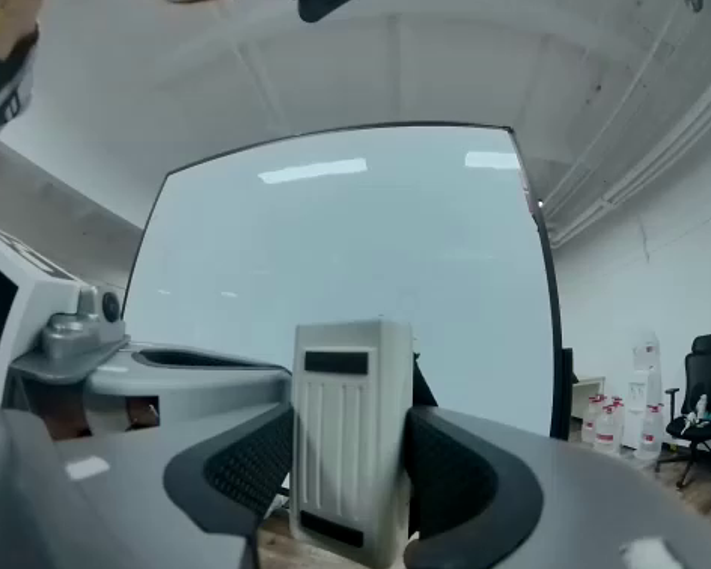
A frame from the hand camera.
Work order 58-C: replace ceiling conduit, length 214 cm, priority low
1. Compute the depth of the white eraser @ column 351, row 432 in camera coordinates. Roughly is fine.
8 cm.
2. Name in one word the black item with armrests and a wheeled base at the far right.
chair
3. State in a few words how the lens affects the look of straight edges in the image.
curved by wide-angle distortion
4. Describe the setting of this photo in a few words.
indoor room with a whiteboard
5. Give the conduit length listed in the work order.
214 cm
